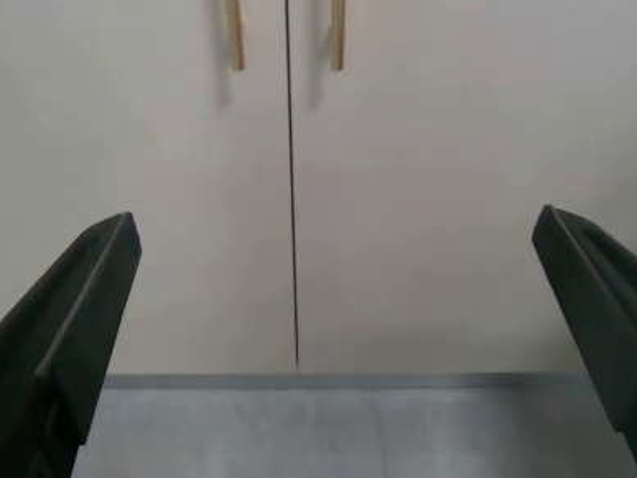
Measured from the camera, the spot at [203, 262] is 61.1 centimetres away.
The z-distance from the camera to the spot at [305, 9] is 42.4 centimetres.
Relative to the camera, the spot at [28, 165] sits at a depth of 51.0 centimetres.
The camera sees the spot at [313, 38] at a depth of 44.1 centimetres.
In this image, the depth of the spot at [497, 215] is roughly 58.0 centimetres.
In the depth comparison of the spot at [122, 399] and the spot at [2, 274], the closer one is the spot at [2, 274].
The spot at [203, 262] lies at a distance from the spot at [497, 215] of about 33.0 centimetres.
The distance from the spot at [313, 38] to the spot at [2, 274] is 45.1 centimetres.
